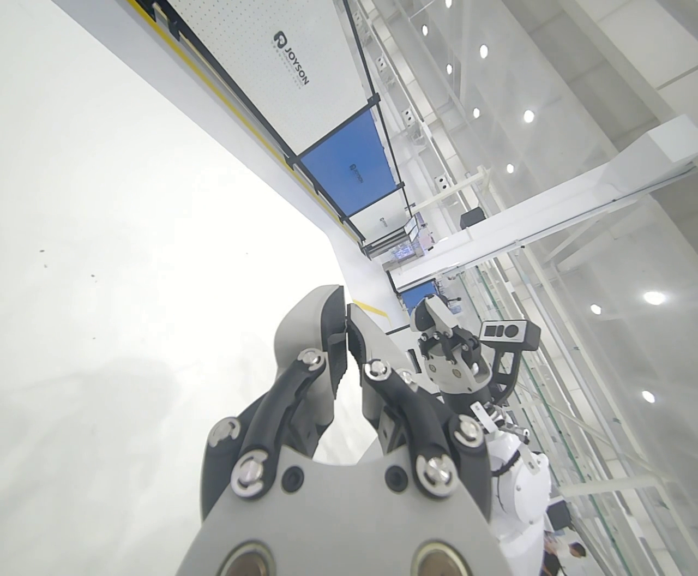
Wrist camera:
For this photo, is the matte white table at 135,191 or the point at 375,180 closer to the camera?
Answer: the matte white table at 135,191
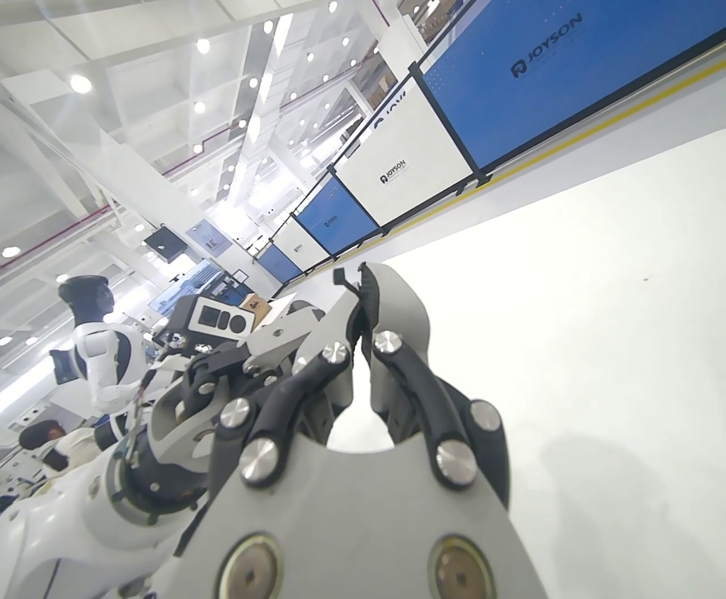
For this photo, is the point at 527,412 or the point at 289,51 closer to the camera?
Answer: the point at 527,412
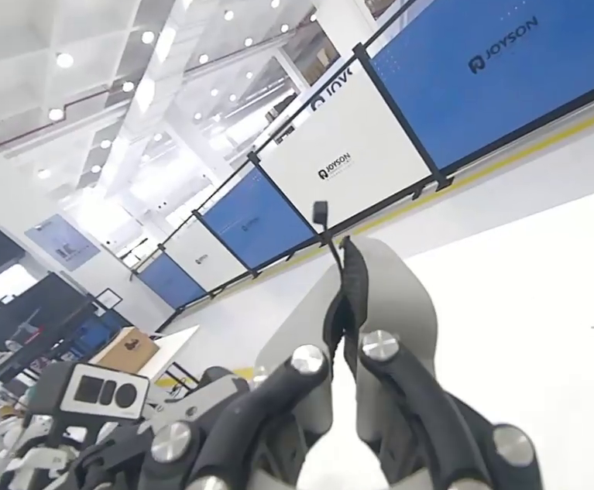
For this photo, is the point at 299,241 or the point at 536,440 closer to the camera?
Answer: the point at 536,440
